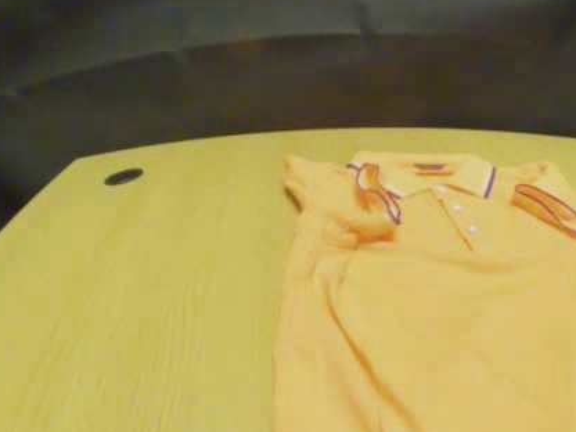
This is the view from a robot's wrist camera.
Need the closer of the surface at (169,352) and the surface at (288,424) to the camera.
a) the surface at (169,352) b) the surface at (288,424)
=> b)
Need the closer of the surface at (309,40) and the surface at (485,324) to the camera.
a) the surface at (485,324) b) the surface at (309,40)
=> a)
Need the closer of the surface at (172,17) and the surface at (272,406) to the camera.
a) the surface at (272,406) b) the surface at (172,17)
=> a)
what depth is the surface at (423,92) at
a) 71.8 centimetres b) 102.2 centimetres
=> a)
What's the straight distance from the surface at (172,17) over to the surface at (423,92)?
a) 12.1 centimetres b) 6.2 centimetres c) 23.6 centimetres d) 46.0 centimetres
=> d)
